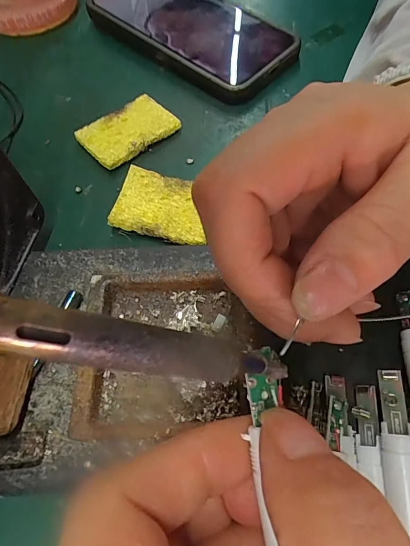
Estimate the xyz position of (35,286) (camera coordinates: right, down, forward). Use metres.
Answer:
(-0.079, 0.006, 0.175)

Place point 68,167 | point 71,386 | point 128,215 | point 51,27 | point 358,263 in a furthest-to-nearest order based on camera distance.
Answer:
point 51,27
point 68,167
point 128,215
point 71,386
point 358,263

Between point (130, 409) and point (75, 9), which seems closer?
point (130, 409)

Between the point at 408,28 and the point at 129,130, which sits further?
the point at 129,130

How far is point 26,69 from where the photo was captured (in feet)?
0.873

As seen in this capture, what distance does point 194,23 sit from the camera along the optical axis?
0.259 meters

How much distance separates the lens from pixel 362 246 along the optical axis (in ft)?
0.297

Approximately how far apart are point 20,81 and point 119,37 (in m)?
0.078

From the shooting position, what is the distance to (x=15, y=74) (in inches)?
10.35

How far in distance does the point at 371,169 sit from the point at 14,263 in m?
0.159

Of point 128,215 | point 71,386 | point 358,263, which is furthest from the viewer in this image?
point 128,215

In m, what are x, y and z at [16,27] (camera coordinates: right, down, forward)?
(-0.142, -0.185, 0.275)

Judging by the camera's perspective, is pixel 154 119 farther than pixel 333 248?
Yes

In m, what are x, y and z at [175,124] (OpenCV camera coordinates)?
(-0.018, -0.093, 0.226)

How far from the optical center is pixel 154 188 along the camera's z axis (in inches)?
7.99

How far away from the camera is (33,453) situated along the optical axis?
0.463ft

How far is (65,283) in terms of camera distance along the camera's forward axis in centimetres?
17.5

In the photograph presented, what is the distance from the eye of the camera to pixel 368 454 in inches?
5.41

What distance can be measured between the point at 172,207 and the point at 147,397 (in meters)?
0.098

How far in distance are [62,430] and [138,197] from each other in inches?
4.60

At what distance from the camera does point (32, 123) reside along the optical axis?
0.793 ft

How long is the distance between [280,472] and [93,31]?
0.324 metres

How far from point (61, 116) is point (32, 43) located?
91mm
